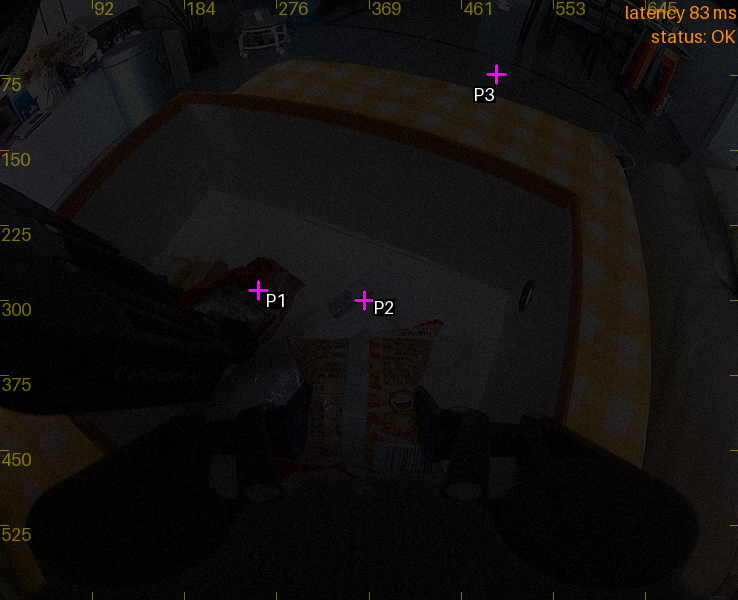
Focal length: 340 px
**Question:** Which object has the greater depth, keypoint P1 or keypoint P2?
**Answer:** Keypoint P2

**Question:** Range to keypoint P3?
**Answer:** About 133.8 centimeters

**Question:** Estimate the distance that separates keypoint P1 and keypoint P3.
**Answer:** About 182.2 centimeters

